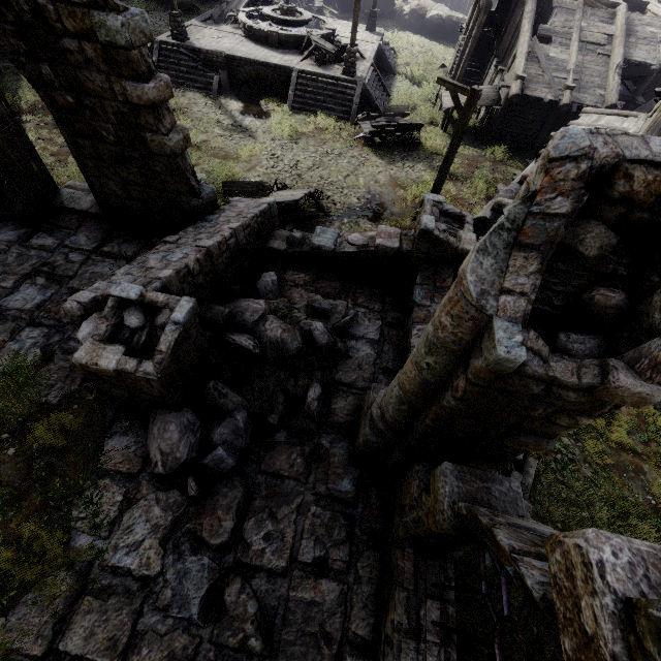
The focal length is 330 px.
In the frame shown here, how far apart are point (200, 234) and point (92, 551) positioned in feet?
20.4

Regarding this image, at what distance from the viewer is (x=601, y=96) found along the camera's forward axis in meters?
16.9

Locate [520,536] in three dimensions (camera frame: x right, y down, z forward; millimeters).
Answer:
(1439, 1565, 2510)

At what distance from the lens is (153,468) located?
5.56 meters

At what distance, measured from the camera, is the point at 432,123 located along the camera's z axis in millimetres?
19953

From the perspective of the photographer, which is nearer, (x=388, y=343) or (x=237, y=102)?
(x=388, y=343)

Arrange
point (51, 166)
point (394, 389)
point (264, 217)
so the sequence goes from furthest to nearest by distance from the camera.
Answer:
point (51, 166) → point (264, 217) → point (394, 389)

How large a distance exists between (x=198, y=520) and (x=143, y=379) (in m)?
2.49

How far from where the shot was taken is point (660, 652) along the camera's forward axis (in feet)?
4.11

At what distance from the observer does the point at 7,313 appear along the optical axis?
7.17 m

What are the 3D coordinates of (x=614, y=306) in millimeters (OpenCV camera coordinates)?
(2396, -205, 2793)

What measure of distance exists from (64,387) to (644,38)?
96.0ft

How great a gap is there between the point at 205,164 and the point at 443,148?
1259 cm

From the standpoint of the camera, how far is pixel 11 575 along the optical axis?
4680 mm

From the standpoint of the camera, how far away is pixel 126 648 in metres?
4.46

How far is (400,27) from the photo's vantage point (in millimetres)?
32500

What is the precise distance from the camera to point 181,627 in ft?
15.2

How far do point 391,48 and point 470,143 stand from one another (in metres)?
13.7

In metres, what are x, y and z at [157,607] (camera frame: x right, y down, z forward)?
(-2.47, 3.96, 4.72)

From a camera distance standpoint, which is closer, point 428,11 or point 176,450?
point 176,450

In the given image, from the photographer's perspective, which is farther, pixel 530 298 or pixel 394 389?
pixel 394 389

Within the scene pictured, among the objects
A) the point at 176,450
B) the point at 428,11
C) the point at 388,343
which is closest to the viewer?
the point at 176,450

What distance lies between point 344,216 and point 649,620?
13593 mm
